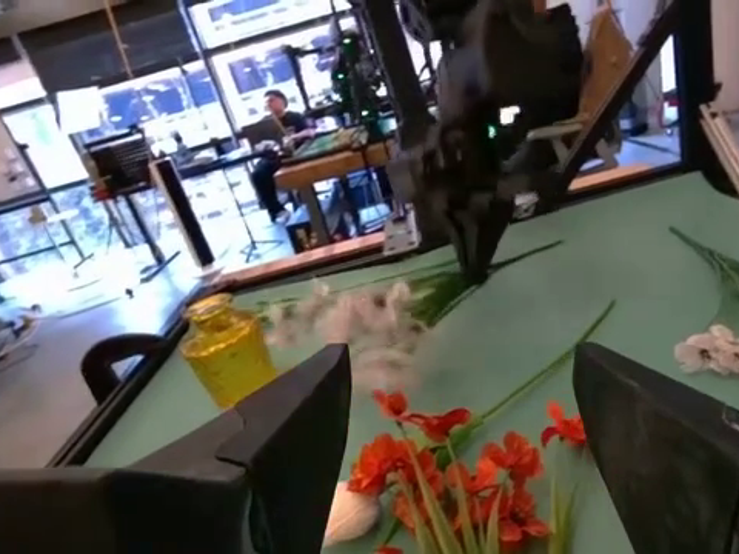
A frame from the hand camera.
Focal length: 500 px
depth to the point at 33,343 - 374.0 cm
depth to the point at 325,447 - 8.7 cm
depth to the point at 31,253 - 403.6 cm
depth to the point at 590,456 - 29.3 cm
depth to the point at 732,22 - 359.5 cm
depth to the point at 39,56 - 393.0 cm
